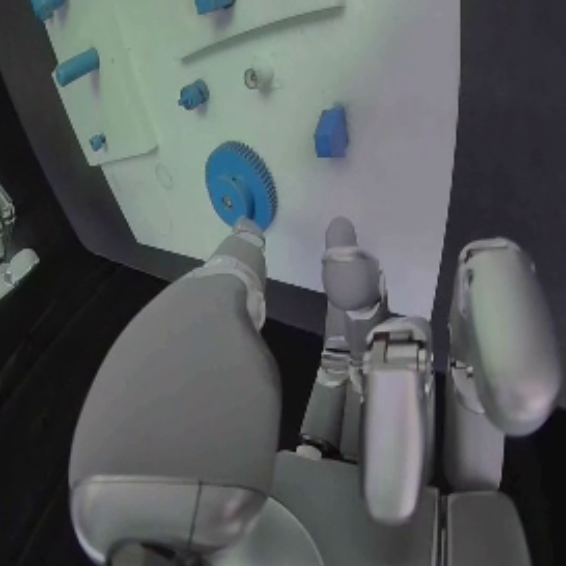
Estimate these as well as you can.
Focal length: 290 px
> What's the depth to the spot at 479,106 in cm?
10.4
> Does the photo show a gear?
yes
